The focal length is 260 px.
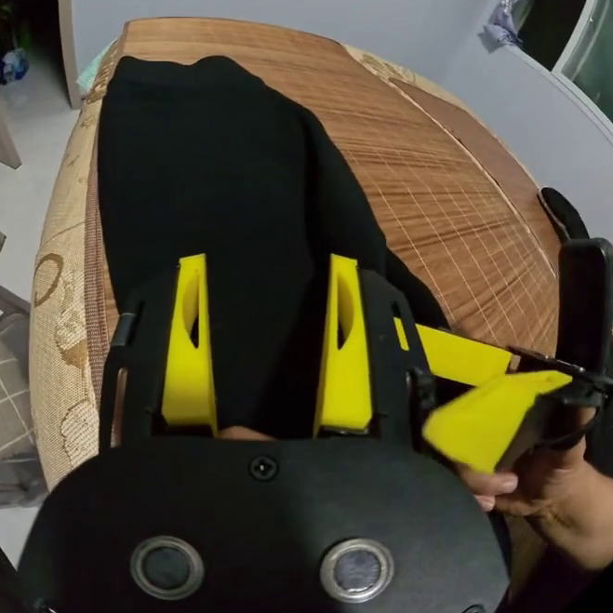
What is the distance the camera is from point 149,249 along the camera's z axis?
0.172 m

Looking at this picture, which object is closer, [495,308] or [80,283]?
[80,283]

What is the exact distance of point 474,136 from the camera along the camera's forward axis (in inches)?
29.72

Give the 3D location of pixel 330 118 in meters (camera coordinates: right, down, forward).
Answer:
(0.053, -0.318, 0.377)

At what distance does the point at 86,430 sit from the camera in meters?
0.120

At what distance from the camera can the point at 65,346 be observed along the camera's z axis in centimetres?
13.1

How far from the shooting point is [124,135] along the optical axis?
0.185 m

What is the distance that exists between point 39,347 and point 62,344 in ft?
0.094

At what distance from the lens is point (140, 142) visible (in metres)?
0.189

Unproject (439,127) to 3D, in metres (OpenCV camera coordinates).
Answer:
(0.404, -0.483, 0.591)

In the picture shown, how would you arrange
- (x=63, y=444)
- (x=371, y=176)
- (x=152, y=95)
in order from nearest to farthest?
1. (x=63, y=444)
2. (x=152, y=95)
3. (x=371, y=176)

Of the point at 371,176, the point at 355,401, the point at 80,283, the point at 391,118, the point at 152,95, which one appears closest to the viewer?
the point at 355,401

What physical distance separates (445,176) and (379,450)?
1.735 feet

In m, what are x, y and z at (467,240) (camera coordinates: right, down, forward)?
(0.255, -0.092, 0.364)

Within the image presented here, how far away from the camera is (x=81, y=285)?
0.146m

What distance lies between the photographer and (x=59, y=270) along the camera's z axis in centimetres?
14.5

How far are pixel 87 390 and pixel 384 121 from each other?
2.076 feet

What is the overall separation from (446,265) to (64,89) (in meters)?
2.239

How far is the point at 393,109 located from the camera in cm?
52.4

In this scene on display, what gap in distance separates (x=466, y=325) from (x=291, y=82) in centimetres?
53.7

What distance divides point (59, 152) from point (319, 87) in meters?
1.267

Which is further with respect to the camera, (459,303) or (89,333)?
(459,303)

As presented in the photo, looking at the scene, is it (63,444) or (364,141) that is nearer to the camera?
(63,444)
